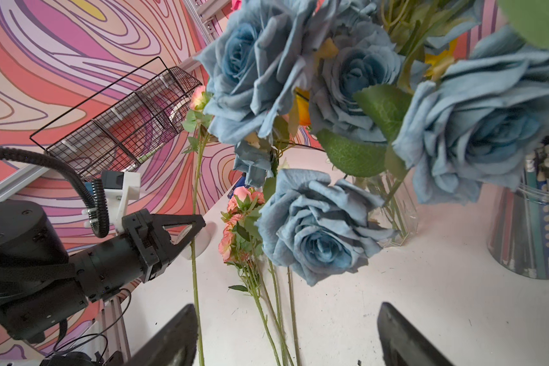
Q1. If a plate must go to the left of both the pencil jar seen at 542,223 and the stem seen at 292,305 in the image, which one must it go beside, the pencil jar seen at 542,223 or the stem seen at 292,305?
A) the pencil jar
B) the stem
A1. B) the stem

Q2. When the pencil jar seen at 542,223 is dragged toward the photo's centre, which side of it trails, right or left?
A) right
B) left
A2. A) right

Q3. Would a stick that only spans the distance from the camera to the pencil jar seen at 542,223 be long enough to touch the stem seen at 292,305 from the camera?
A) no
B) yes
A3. A) no

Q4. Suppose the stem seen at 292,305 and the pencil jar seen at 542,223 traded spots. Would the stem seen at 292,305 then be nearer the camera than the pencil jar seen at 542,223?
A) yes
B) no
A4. A) yes

